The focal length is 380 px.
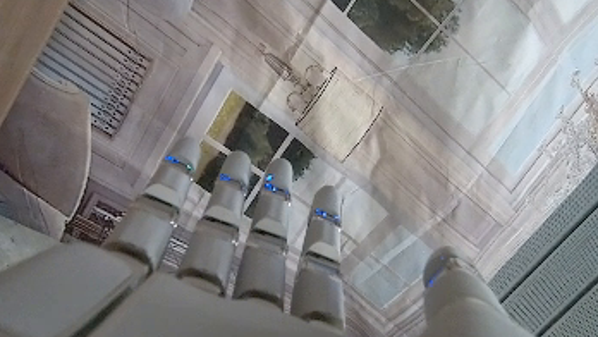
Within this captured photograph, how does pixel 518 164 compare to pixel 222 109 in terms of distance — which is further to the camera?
pixel 518 164

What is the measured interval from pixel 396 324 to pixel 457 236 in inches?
9.08

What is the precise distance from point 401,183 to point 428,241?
0.419 ft

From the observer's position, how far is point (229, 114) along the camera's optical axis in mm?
653

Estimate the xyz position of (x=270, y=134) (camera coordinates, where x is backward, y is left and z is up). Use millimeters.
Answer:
(-680, 51, 52)

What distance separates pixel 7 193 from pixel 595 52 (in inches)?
38.67

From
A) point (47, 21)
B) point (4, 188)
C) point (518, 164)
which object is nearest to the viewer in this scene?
point (47, 21)

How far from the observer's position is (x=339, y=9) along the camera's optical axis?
617 mm

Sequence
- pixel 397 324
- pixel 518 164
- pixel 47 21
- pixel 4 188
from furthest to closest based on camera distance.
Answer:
pixel 397 324 > pixel 518 164 > pixel 4 188 > pixel 47 21

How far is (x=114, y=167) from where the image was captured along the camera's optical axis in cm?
63.3

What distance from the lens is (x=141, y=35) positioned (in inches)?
23.27

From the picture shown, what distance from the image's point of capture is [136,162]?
64.3 centimetres

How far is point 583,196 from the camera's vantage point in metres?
1.533

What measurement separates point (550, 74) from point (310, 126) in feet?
1.313

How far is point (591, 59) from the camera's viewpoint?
0.680 meters

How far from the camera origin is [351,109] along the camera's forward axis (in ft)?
2.196

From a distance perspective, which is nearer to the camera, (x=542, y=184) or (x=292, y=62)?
(x=292, y=62)

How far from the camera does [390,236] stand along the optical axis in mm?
747

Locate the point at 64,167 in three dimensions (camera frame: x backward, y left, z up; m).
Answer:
(-0.602, 0.376, 0.000)

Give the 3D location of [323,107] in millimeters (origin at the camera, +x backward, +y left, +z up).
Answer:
(-664, -41, 92)

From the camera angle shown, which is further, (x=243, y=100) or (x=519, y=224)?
(x=519, y=224)

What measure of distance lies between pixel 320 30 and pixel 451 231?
416 mm

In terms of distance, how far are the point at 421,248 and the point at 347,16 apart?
0.416 metres
